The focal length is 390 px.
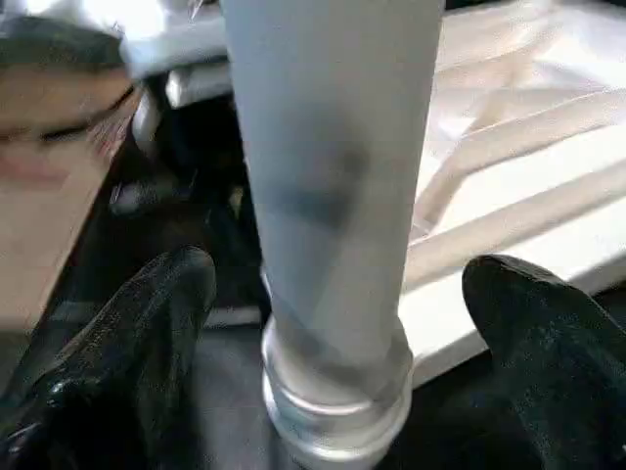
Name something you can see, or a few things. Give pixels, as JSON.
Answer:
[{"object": "leg", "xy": [333, 176]}]

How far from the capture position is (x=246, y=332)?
0.254 m

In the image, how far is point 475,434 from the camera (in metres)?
0.204
